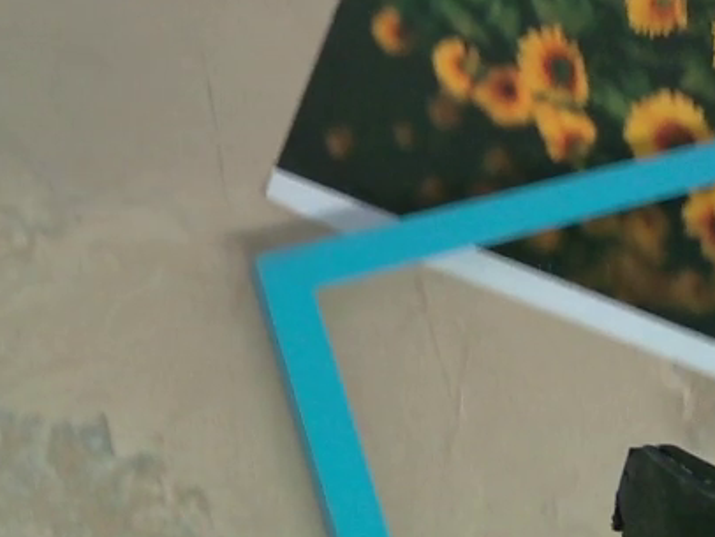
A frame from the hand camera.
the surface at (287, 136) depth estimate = 325mm.
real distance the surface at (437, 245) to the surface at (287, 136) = 87mm.
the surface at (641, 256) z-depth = 358mm.
